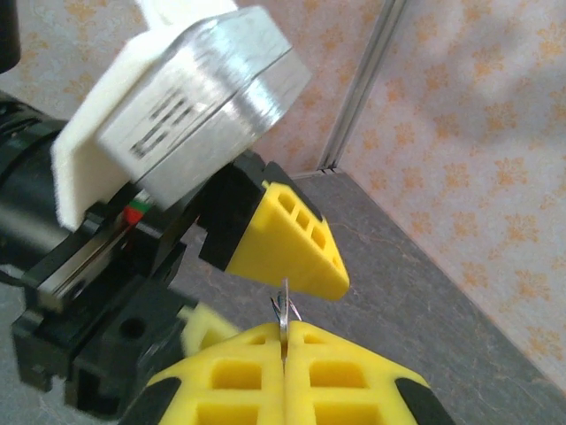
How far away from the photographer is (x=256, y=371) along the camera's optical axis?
71 mm

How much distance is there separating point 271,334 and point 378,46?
2.484 feet

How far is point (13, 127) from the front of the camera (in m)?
0.126

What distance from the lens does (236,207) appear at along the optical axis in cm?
15.8

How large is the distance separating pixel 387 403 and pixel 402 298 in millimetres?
581

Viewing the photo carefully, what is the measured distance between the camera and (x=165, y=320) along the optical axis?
0.312 ft

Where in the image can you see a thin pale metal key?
(283, 308)

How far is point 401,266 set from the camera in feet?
2.159

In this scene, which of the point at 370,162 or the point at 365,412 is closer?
the point at 365,412

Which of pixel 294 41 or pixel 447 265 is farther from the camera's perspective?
pixel 447 265

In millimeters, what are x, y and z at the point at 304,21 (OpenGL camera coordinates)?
(33, 338, -618)

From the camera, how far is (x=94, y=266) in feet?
0.338

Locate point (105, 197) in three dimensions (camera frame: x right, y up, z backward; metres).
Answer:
(-0.060, 0.004, -0.115)

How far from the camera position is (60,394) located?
359 millimetres

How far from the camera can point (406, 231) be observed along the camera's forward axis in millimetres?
745

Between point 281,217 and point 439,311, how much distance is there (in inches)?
21.51

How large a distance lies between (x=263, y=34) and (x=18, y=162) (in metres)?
0.094

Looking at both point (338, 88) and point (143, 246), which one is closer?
point (143, 246)
